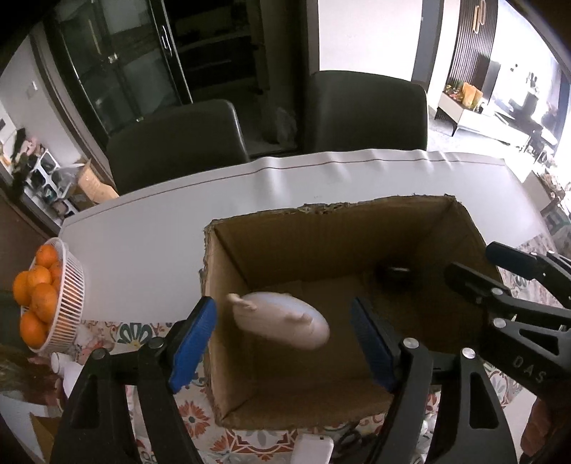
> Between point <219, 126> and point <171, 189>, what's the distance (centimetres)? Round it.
17 cm
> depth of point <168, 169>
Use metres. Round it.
0.44 m
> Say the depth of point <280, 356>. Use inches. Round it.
9 in
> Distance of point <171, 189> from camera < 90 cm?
yes
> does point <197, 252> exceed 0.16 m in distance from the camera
yes
